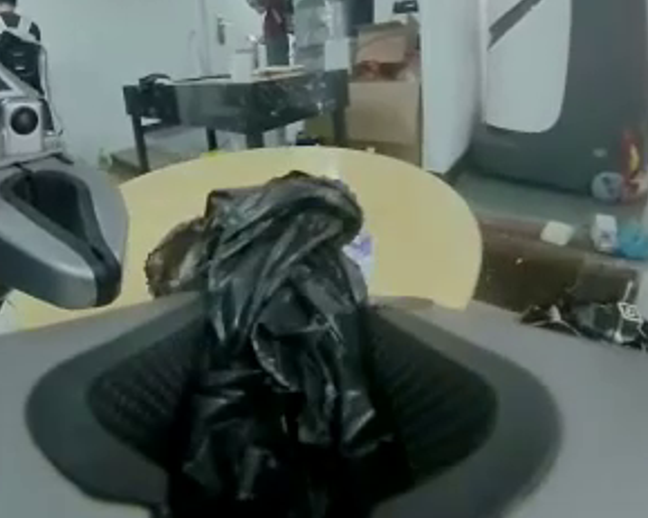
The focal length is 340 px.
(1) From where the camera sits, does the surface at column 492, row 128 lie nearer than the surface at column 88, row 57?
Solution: yep
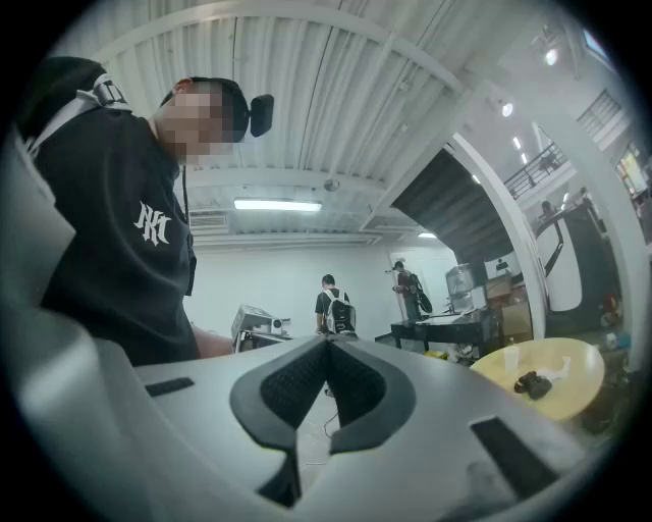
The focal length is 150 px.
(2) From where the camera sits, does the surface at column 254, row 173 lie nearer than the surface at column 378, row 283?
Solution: yep
